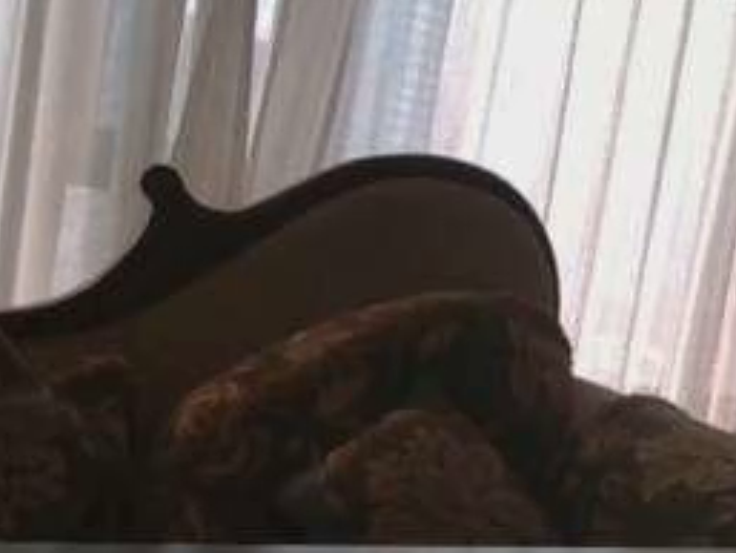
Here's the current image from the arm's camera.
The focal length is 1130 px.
distance the surface at x=728, y=101 to the surface at x=651, y=462	5.6 feet.
the surface at x=728, y=499/the surface at x=468, y=73 closer to camera	The surface at x=728, y=499.
Euclidean the surface at x=273, y=159–the surface at x=468, y=73	1.7 feet.
